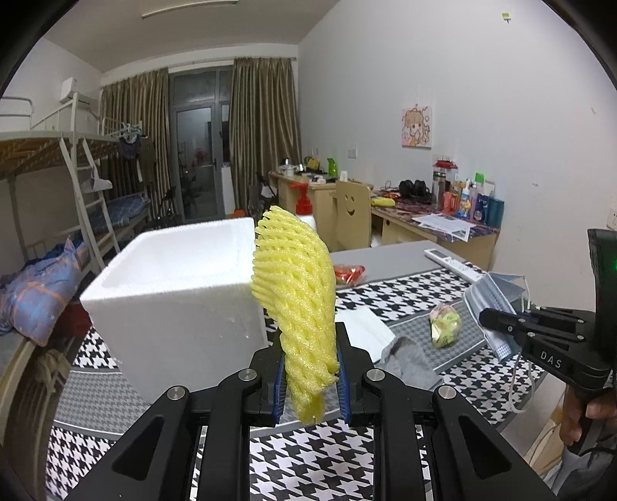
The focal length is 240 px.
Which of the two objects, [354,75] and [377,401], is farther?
[354,75]

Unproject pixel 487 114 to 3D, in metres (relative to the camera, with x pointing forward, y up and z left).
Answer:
(0.792, 0.819, -0.943)

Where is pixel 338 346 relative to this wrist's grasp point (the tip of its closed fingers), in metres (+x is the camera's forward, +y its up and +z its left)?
(-0.034, 0.002, -0.012)

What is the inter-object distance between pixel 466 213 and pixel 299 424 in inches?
49.14

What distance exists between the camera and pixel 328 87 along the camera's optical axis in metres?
2.26

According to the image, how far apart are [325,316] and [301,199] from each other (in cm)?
30.6

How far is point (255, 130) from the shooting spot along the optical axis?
319.6 cm

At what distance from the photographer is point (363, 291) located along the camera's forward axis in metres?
0.45

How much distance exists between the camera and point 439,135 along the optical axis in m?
1.17

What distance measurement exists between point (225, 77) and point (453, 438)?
437.3 centimetres

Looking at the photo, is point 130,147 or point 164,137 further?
point 164,137

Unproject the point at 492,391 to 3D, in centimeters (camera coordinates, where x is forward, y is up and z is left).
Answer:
(21.3, -16.4, -24.1)

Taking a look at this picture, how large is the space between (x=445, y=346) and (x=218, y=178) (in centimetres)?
392.5

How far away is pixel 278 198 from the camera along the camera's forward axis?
120.20 inches

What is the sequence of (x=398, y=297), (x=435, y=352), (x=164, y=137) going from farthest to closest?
(x=164, y=137)
(x=398, y=297)
(x=435, y=352)

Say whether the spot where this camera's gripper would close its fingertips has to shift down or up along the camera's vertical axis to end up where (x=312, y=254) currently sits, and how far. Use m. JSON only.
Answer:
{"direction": "up", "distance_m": 0.041}

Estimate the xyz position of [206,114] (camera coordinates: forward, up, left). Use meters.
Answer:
(2.945, 2.466, 1.657)

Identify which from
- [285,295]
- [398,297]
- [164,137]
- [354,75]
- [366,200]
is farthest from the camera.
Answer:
[164,137]

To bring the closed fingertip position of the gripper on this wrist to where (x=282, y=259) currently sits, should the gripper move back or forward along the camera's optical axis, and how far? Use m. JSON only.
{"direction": "back", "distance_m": 0.021}

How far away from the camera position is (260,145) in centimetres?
332.8

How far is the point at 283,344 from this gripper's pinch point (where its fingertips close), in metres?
0.04

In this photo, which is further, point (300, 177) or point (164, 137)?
point (164, 137)

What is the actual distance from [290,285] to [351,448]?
19.8 cm

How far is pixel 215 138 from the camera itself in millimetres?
3177

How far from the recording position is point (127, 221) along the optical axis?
2.21 metres

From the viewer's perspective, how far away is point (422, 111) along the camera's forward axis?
3.984 ft

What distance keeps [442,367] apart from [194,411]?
0.31 meters
